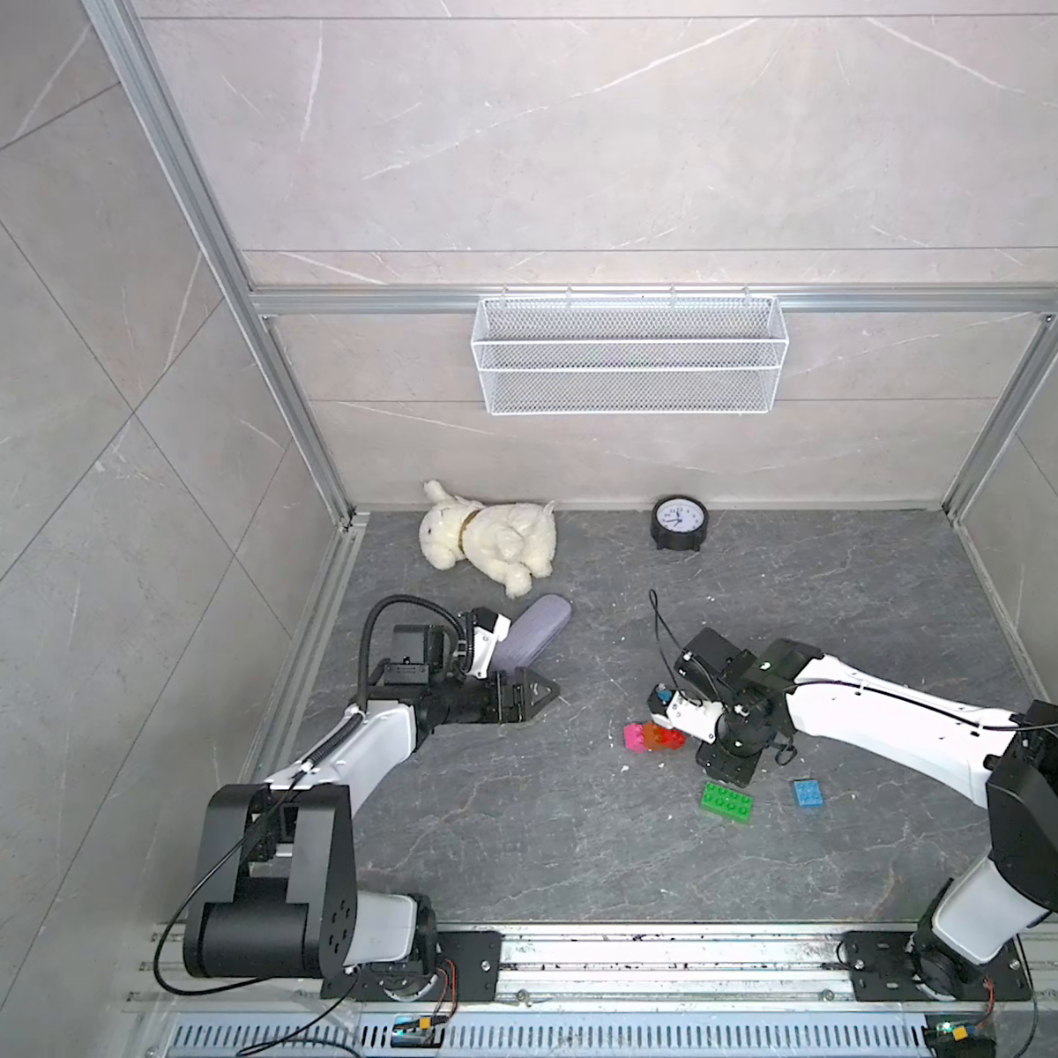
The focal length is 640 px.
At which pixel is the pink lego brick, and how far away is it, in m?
(633, 737), 0.904 m
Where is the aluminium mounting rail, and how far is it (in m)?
(572, 992), 0.744 m
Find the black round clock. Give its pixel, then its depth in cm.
(680, 522), 117.4 cm
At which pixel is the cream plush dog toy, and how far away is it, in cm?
(511, 543), 103.2 cm
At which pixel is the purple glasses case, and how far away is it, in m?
(532, 629), 1.019 m
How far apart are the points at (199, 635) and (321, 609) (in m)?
0.27
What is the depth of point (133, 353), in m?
0.74
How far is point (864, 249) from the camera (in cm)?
89.2
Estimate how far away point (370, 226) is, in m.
0.87
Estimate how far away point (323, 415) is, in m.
1.11
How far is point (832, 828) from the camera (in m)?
0.86
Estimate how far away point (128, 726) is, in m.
0.74
